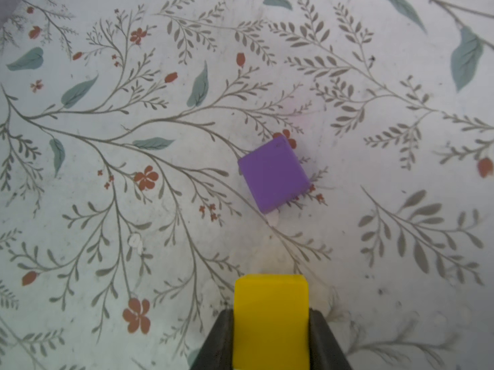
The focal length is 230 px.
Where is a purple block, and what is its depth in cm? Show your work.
Pixel: (276, 179)
Opposite edges: (249, 187), (298, 161)
Size in pixels = √((298 - 249)² + (187 - 161)²) = 55 px
Actual size ≈ 2.9 cm
Depth = focal length × actual size / size in pixels = 230 × 2.9 / 55 = 12.1 cm
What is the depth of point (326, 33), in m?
0.147
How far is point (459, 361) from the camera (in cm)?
10.3
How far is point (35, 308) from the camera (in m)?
0.137
